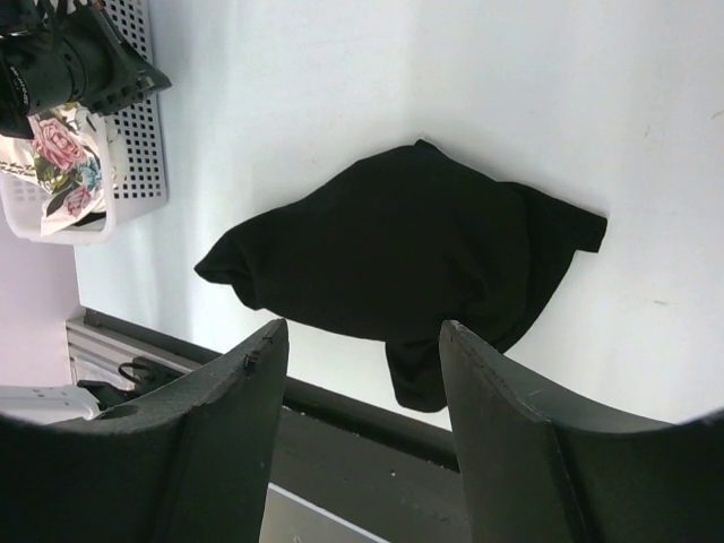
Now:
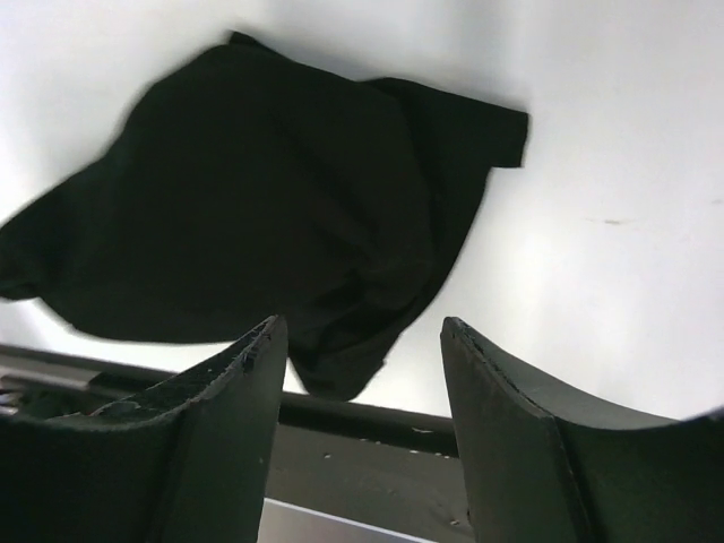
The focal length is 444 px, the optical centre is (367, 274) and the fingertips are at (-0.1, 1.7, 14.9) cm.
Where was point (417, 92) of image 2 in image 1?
[535, 194]
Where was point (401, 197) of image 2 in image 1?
[513, 255]
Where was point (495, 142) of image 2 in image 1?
[581, 233]
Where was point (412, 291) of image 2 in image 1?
[503, 327]
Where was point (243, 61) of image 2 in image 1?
[424, 157]
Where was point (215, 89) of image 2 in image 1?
[404, 169]
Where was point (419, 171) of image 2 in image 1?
[528, 241]
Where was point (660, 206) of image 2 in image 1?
[695, 296]
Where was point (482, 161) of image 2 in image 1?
[571, 244]
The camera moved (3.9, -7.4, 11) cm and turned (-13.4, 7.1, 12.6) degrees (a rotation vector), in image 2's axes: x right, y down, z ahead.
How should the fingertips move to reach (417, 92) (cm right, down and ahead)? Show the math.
In image 1: (535, 194)
Lens distortion: small
Without the rotation = (535, 194) rotated by (13.4, -7.1, -12.6) degrees = (452, 54)
Parallax in y = 54 - 92 = -38 px
Pixels from centre = 54 - 274 = -220 px
Depth = (focal length * move down - pixels from centre * move ahead) / parallax = (444 * (-7.4) - (-220) * 11) / (-38) = (-3285.6 - (-2420)) / (-38) = -865.6 / (-38) = 22.8 cm
Right of the camera = (x - centre x) * depth / focal length = (417 - 367) * 22.8 / 444 = 2.6 cm
Down from the camera = (y - centre y) * depth / focal length = (92 - 274) * 22.8 / 444 = -9.3 cm
Offset = (right, down, depth) - fingertips = (2.6, -9.3, 22.8) - (-0.1, 1.7, 14.9) = (2.7, -11.0, 7.9) cm
Between the fingers? no
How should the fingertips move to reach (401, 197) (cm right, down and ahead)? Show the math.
In image 1: (513, 255)
Lens distortion: small
Without the rotation = (513, 255) rotated by (13.4, -7.1, -12.6) degrees = (440, 125)
Parallax in y = 125 - 197 = -72 px
Pixels from centre = 125 - 274 = -149 px
Depth = (focal length * move down - pixels from centre * move ahead) / parallax = (444 * (-7.4) - (-149) * 11) / (-72) = (-3285.6 - (-1639)) / (-72) = -1646.6 / (-72) = 22.9 cm
Right of the camera = (x - centre x) * depth / focal length = (401 - 367) * 22.9 / 444 = 1.8 cm
Down from the camera = (y - centre y) * depth / focal length = (197 - 274) * 22.9 / 444 = -4.0 cm
Offset = (right, down, depth) - fingertips = (1.8, -4.0, 22.9) - (-0.1, 1.7, 14.9) = (1.9, -5.7, 8.0) cm
Between the fingers? no
